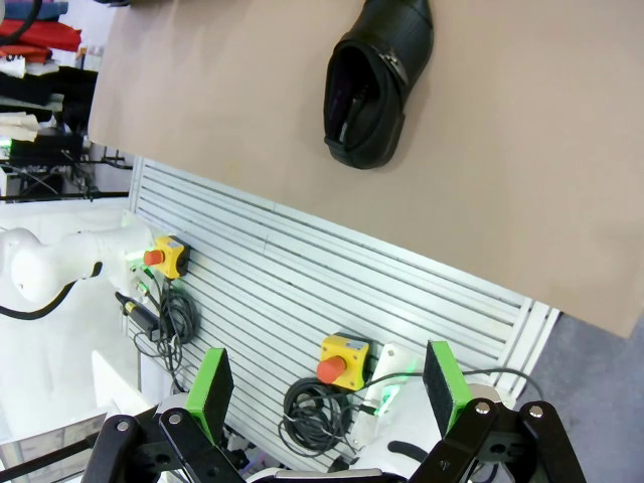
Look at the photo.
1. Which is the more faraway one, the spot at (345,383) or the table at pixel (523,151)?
spot at (345,383)
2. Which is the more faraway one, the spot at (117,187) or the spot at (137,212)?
spot at (117,187)
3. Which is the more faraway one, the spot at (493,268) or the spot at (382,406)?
spot at (382,406)
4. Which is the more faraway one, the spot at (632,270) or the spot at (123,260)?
spot at (123,260)
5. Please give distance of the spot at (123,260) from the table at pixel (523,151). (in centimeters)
86.1
